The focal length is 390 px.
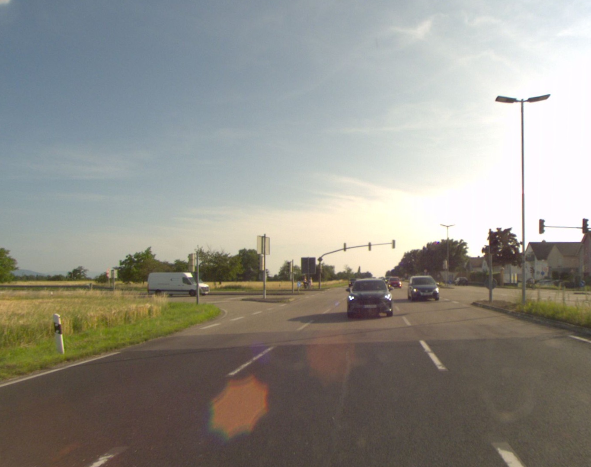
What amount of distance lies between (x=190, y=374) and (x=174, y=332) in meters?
6.14

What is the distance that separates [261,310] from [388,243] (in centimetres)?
3270

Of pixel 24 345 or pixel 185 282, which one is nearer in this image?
pixel 24 345

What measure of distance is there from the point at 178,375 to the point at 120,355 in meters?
3.52

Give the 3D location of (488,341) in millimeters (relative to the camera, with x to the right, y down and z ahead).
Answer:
(4837, 2659, 8898)

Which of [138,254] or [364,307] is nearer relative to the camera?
[364,307]

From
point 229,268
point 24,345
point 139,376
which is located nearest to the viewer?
point 139,376

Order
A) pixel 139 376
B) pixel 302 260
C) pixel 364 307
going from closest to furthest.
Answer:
1. pixel 139 376
2. pixel 364 307
3. pixel 302 260

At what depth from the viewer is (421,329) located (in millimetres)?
11638

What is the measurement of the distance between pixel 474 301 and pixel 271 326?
14431 mm

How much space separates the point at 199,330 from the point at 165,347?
3.84 m

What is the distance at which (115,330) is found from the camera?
639 inches

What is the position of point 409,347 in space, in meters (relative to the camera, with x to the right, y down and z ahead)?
(2.71, 2.67, 8.72)

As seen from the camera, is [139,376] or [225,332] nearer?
[139,376]

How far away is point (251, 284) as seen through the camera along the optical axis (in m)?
67.0

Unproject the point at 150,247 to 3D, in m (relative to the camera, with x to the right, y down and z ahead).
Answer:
(-27.19, 3.23, 85.00)

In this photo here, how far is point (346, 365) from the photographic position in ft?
24.1

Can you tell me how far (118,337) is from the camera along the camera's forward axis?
46.0ft

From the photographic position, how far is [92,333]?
49.4ft

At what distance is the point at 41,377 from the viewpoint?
27.3 ft

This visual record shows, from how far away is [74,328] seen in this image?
1530 cm

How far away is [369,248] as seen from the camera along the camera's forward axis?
176ft

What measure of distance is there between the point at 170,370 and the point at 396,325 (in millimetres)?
7572
